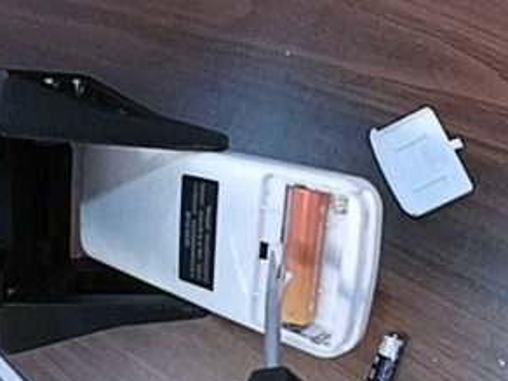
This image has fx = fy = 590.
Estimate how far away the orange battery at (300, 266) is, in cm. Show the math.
True span ≈ 4.3 cm
Edge pixels: (293, 326), (310, 190)
Span in pixels = √((310 − 293)² + (326 − 190)²) = 137 px
Distance from the camera = focal length × true span / span in pixels = 590 × 4.3 / 137 = 18.5 cm
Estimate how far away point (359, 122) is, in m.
0.299
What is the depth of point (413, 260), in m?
0.270
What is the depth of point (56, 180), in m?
0.231
